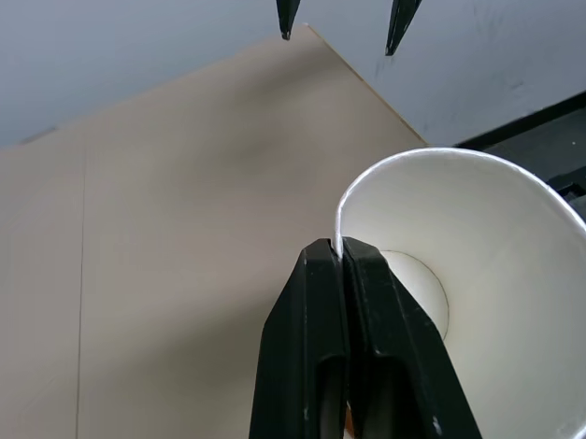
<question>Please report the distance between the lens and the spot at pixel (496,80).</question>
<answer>0.975 m.</answer>
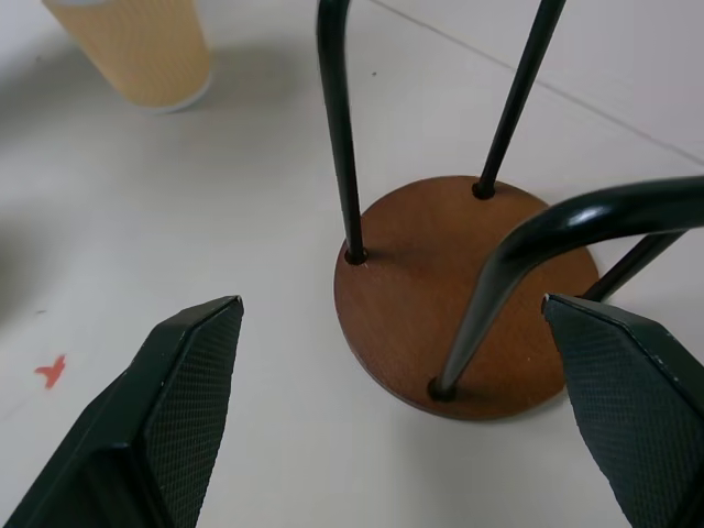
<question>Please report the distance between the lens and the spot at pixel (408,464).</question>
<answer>0.155 m.</answer>
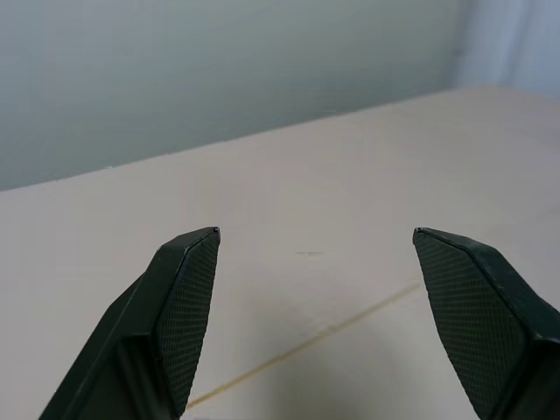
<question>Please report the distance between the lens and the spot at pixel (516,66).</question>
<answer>0.870 m.</answer>
